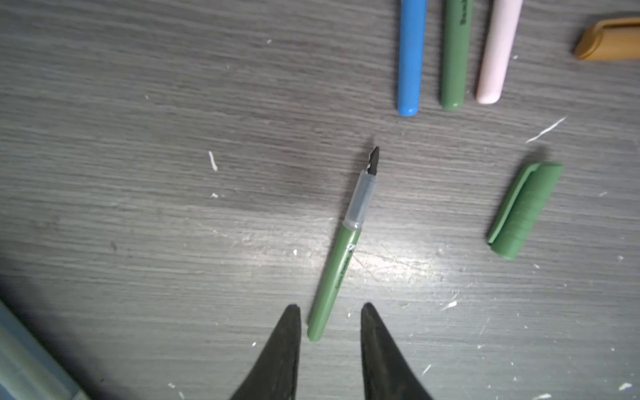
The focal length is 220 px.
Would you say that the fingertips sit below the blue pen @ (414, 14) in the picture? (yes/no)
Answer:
Yes.
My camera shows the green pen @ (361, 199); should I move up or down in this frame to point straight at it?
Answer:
up
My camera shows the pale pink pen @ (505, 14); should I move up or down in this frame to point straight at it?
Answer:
up
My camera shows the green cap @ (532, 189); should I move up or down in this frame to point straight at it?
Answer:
up
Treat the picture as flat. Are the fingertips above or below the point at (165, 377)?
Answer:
Above.
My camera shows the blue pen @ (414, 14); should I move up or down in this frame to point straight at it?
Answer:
up
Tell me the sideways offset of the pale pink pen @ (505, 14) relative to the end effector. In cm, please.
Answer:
right 8.3
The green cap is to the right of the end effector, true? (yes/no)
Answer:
Yes.
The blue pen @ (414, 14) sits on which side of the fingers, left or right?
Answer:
right
